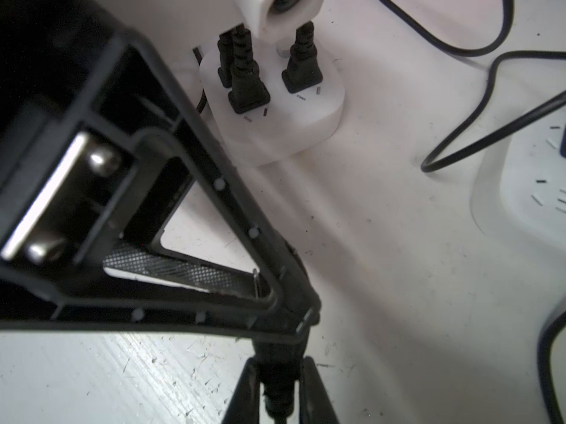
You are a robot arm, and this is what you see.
To slide the black plug seen at column 303, row 74 toward the white power strip seen at column 561, row 211, which way do I push it, left or right, from the camera's view?
Right.
If paint floods the photo upward from the bottom, does the white power strip seen at column 561, row 211 stay clear of it longer than the black plug seen at column 303, row 74?
No.
